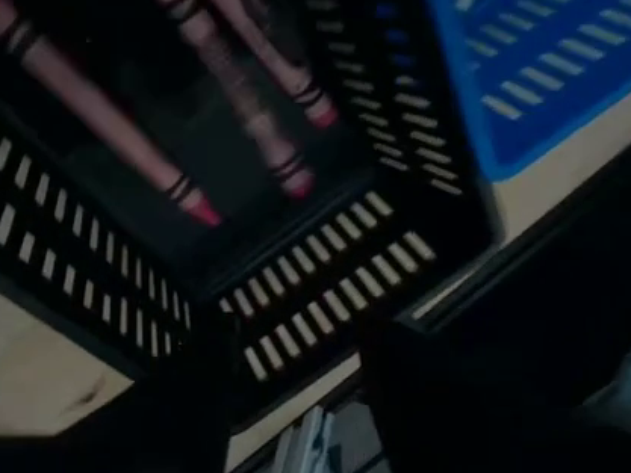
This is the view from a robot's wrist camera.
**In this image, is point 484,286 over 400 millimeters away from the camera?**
no

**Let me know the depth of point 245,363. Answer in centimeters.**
16.8 centimeters

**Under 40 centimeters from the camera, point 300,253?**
yes

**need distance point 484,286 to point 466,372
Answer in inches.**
7.8 inches

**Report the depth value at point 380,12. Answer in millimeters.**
118 millimeters

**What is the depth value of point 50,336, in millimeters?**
172 millimeters

